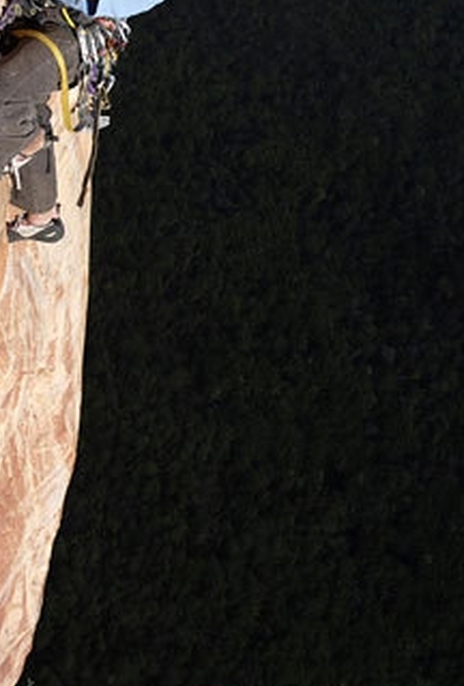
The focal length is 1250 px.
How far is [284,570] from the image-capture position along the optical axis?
1788cm

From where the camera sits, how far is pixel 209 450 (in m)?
18.8

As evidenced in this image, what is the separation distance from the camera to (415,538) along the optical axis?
18.2 m

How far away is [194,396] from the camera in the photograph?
19183 mm

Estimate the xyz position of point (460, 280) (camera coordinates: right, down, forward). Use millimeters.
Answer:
(3703, -1020, 20523)

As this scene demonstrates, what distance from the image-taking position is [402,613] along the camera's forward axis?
58.2 feet

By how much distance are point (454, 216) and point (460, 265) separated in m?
1.13

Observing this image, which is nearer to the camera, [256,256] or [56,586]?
[56,586]

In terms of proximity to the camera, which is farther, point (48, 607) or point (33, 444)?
point (48, 607)

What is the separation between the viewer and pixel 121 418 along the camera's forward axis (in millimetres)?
18743

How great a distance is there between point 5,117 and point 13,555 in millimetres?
3213

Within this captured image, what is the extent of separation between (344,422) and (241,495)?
6.50 ft

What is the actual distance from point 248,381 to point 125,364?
1.91m

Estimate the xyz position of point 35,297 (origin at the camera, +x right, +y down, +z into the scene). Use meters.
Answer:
(-0.85, -0.19, 5.41)

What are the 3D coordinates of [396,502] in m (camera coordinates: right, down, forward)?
(2.36, 2.27, 18.49)

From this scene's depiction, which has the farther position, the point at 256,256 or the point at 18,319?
the point at 256,256

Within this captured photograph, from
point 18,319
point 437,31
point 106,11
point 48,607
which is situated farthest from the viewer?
point 437,31

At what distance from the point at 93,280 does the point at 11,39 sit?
52.7ft

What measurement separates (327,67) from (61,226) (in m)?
19.0

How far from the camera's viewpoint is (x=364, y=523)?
59.9ft

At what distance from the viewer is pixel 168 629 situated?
56.3 feet

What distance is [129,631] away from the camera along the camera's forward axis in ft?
56.2

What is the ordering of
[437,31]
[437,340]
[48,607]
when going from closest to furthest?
[48,607]
[437,340]
[437,31]
